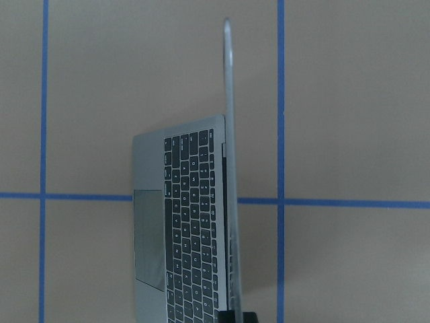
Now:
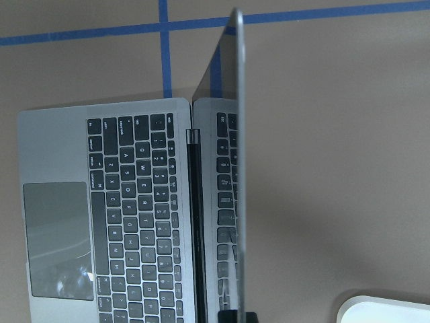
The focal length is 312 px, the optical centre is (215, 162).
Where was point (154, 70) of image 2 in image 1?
[272, 234]
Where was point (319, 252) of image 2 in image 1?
out of view
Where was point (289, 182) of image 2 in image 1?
out of view
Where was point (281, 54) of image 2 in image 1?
[374, 233]
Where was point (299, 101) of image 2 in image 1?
[387, 270]
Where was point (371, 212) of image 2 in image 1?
out of view
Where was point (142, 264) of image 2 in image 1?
out of view
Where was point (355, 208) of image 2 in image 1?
out of view
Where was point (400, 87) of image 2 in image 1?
out of view
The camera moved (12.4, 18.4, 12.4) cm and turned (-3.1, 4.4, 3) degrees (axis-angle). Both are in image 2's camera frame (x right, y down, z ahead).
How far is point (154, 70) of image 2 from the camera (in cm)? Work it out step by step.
Match in image 1: (272, 234)
Lens distortion: small
With the camera's turn undone = (272, 234) rotated by (3.1, -4.4, -3) degrees = (250, 213)
Disparity in y = 213 - 70 = 143 px
Pixels from centre = 213 - 162 = 51 px
Depth = (focal length * move down - pixels from centre * move ahead) / disparity = (312 * 18.4 - 51 * 12.4) / 143 = (5740.8 - 632.4) / 143 = 5108.4 / 143 = 35.7 cm
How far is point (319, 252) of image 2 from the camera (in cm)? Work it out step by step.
Match in image 1: out of view, so can't triangulate
Estimated depth: about 34.8 cm
